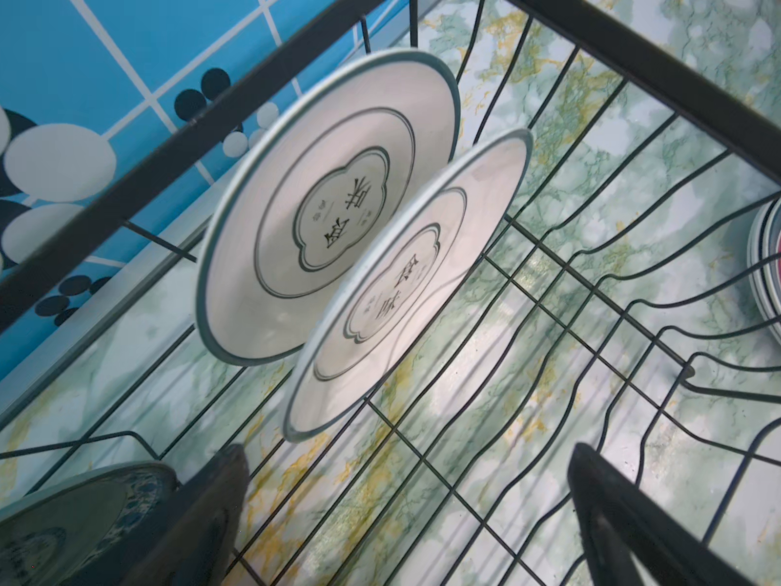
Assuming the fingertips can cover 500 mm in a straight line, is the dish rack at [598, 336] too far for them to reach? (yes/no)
No.
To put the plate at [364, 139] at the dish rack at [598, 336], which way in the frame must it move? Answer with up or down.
Down.
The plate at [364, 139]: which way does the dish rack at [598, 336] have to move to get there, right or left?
Left.
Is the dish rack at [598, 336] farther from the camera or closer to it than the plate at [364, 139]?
Farther.
